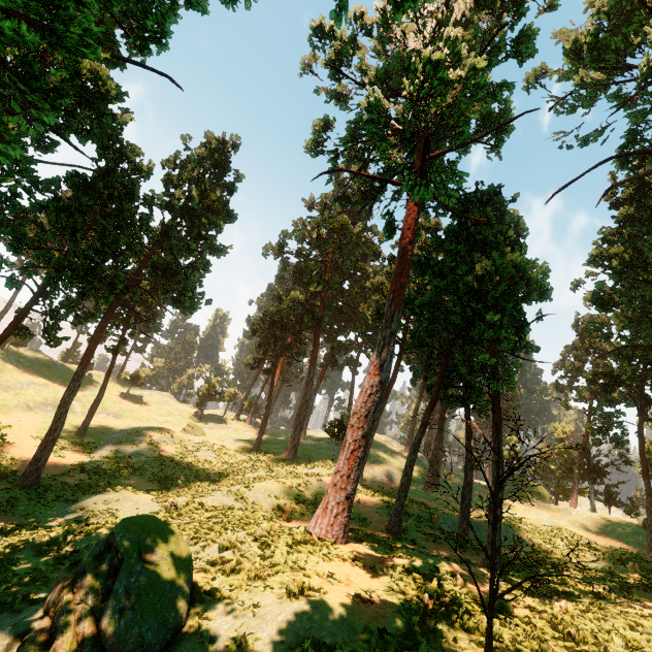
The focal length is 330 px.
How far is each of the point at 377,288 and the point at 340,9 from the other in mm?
29323

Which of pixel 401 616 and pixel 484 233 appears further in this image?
pixel 484 233

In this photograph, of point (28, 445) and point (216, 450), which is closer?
point (28, 445)

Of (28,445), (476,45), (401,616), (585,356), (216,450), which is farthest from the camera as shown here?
(585,356)

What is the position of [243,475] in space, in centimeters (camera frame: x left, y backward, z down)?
(670, -2705, 1221)

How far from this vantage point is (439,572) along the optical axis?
11.5 metres

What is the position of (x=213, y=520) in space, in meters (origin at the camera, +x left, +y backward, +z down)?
(5.23, -15.32, 9.02)

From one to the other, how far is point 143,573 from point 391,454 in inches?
1709

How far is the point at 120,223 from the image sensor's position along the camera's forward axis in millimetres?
24149

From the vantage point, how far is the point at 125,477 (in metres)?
24.7

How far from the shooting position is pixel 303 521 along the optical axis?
1744 cm

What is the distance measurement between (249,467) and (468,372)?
74.2 feet

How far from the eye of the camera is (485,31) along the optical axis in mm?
24786

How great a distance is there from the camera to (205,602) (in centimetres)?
858

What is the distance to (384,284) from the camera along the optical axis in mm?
36120

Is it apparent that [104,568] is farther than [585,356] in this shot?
No

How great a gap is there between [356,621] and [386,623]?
79 cm

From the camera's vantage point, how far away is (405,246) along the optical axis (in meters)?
17.2

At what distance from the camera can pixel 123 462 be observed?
27309 millimetres

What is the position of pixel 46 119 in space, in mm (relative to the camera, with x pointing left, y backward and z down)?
(8044, -9528, -5968)

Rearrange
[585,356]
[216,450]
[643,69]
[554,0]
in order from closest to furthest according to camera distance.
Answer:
[643,69]
[554,0]
[216,450]
[585,356]

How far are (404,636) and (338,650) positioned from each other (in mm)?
2064

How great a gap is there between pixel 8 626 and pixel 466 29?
37.9 meters
